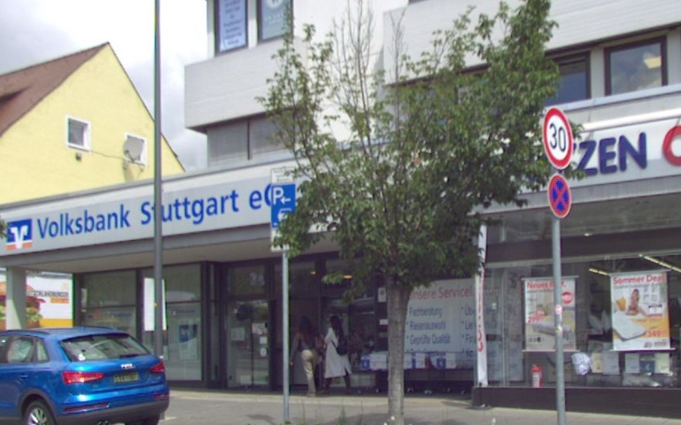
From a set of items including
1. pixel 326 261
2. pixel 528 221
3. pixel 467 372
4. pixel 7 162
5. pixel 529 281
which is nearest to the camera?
pixel 529 281

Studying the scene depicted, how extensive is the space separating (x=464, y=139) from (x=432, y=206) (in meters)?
1.34

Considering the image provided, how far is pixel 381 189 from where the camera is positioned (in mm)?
8633

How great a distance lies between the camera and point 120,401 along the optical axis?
10.4 meters

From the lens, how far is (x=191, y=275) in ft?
65.6

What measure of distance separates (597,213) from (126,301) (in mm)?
14876

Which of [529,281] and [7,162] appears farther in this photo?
[7,162]

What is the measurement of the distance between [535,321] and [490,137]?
5369 mm

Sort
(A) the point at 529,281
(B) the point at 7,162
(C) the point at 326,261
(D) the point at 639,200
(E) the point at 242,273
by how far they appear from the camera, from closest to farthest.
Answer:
1. (D) the point at 639,200
2. (A) the point at 529,281
3. (C) the point at 326,261
4. (E) the point at 242,273
5. (B) the point at 7,162

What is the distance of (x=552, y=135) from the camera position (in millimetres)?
8724

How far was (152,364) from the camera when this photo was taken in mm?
11135

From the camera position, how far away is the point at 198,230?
649 inches

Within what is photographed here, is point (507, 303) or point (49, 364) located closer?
point (49, 364)

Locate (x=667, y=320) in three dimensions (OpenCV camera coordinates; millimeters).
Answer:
(4896, 1573, 11602)

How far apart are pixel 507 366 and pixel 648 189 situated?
504 cm

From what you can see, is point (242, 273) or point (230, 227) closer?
point (230, 227)

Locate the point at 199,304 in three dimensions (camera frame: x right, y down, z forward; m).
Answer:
(-3.39, 2.19, 19.39)

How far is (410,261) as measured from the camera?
8.88 metres

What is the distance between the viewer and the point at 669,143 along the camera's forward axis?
456 inches

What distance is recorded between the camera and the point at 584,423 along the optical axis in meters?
11.4

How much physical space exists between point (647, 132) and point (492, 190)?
4729 millimetres

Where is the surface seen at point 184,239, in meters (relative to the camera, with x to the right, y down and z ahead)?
(-3.25, 0.58, 16.94)

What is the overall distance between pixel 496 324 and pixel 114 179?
23883mm
